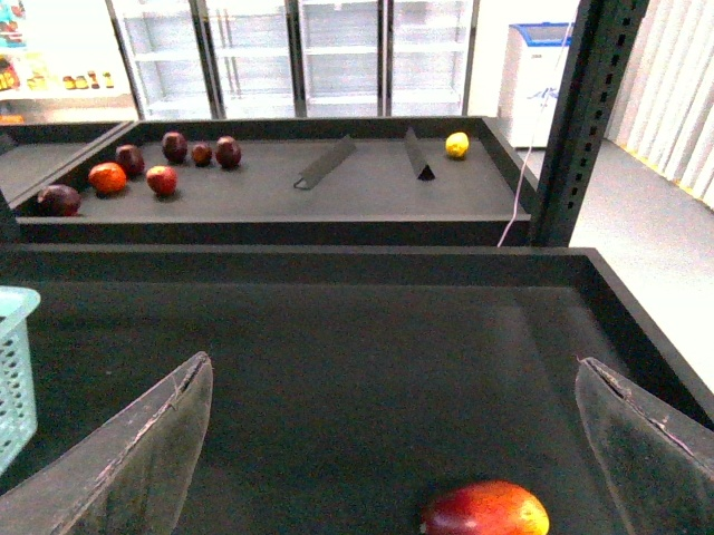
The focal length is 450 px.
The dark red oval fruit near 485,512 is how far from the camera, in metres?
0.394 m

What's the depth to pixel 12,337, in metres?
0.429 m

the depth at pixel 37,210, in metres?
0.943 m

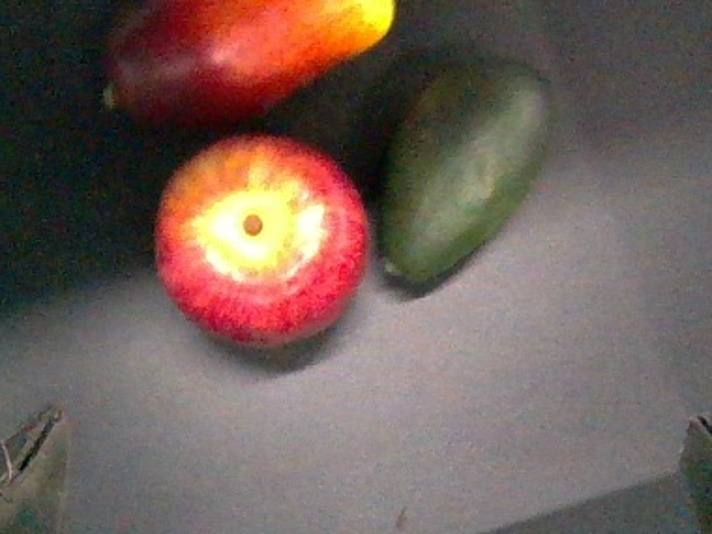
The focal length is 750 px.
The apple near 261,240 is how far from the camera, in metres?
0.227 m

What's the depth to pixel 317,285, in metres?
0.232 m

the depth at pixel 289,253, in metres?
0.228 m

